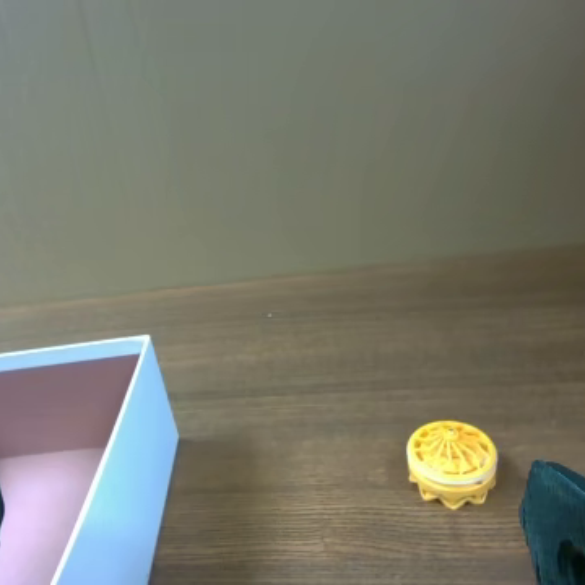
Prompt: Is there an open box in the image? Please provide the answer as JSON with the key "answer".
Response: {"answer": "yes"}

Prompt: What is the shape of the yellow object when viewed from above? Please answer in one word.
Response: Round

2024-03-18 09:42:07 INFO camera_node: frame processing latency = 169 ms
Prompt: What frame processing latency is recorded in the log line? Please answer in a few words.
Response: 169 ms

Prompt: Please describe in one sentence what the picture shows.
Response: A small round yellow object with an openwork top rests on a brown wood-grain surface, with part of a light blue box with a pinkish interior on the left and a dark teal object at the lower right edge.

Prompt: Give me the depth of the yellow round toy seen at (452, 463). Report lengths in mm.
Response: Maybe 304 millimetres.

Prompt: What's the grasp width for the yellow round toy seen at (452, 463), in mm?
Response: 49 millimetres

